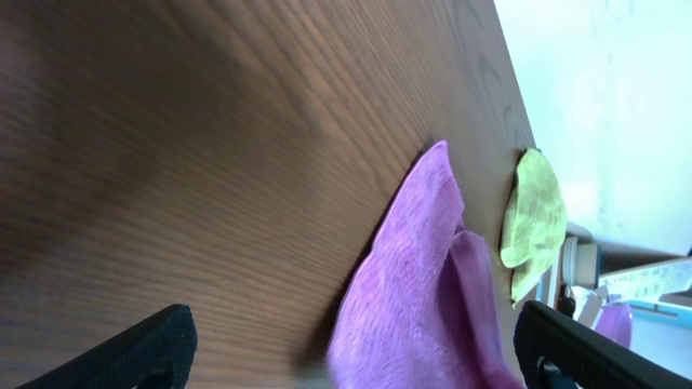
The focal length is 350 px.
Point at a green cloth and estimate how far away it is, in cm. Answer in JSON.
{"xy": [534, 227], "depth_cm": 60.9}
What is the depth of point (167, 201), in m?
0.149
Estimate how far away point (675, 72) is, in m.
0.559
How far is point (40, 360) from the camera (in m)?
0.119
